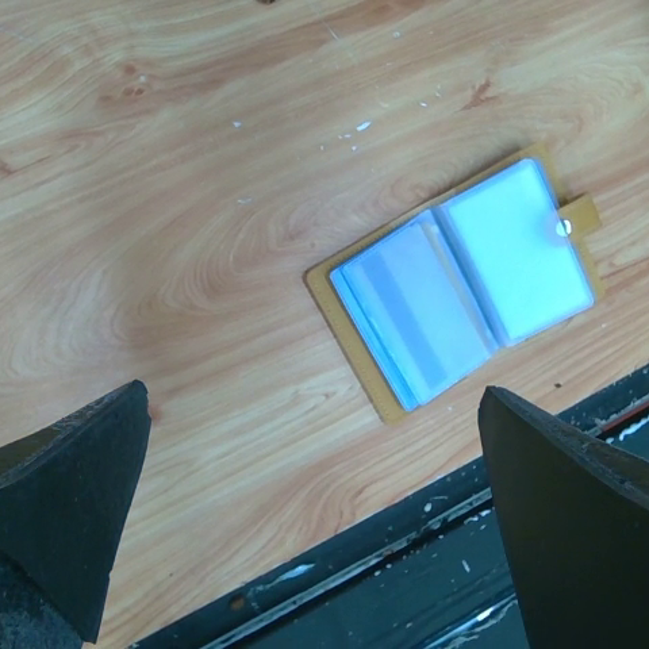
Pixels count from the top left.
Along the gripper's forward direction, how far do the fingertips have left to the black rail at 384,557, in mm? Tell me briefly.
I'd say 38 millimetres.

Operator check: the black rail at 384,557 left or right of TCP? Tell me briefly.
Right!

